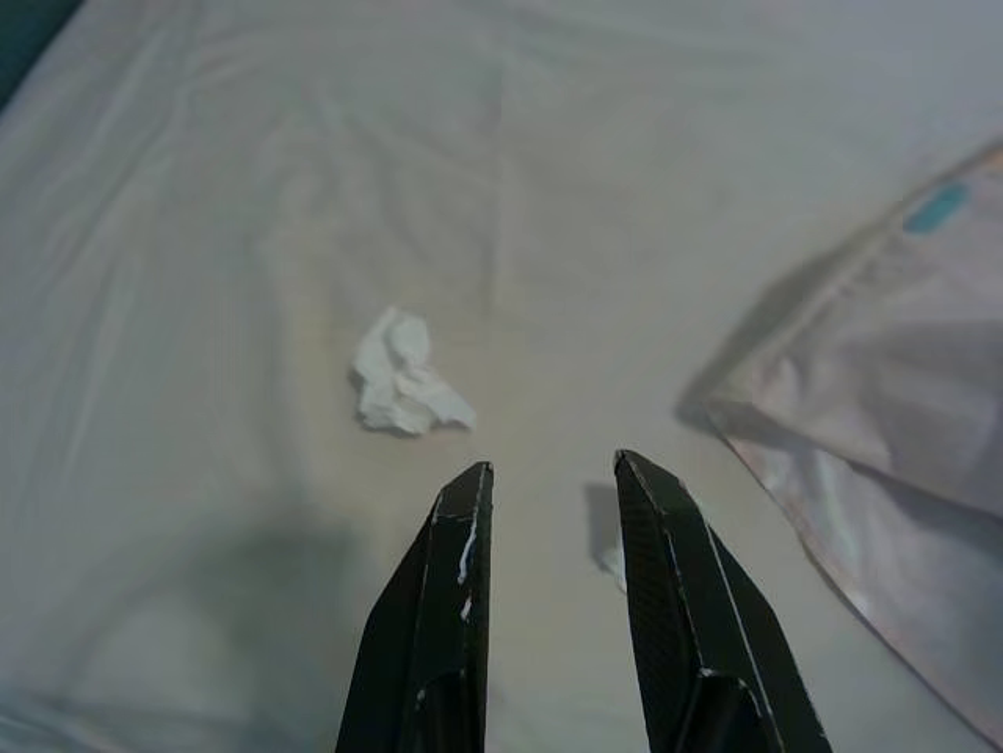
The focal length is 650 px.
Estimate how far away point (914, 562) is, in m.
0.27
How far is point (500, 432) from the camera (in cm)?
32.4
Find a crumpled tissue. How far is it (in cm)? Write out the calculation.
Pixel: (403, 374)
Edge pixels: (356, 410), (431, 368)
Apparent size = sqrt((431 - 356)^2 + (410 - 368)^2) = 86 px
Real size ≈ 4.4 cm
Distance = focal length * real size / apparent size = 650 * 4.4 / 86 = 33.3 cm
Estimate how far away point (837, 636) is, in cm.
26.4
